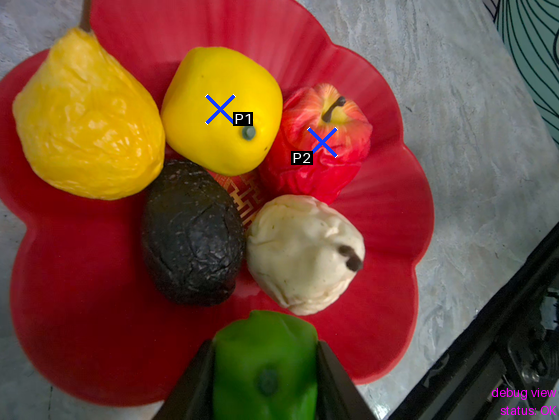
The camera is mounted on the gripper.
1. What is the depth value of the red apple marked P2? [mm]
129 mm
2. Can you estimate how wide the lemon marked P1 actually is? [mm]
60 mm
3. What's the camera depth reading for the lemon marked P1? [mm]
108 mm
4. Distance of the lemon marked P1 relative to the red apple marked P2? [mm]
57 mm
